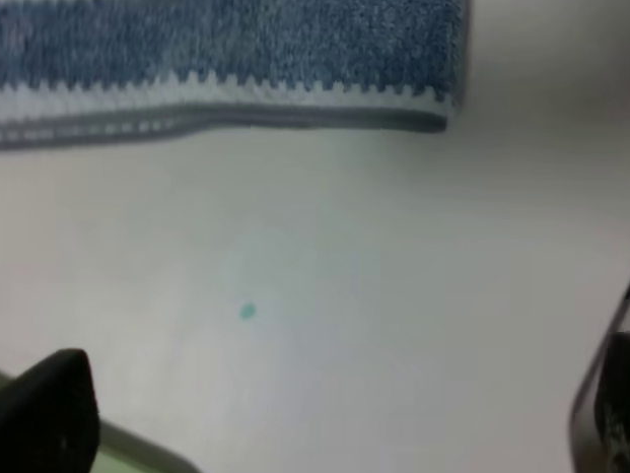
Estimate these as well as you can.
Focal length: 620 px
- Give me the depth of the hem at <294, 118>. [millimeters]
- Somewhere near 300 millimeters.
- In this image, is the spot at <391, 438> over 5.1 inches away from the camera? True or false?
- True.
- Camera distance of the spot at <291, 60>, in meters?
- 0.299 meters.
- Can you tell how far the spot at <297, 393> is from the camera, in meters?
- Approximately 0.309 meters.
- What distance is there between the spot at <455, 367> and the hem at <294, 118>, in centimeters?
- ~14.3 centimeters
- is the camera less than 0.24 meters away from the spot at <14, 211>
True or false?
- False.
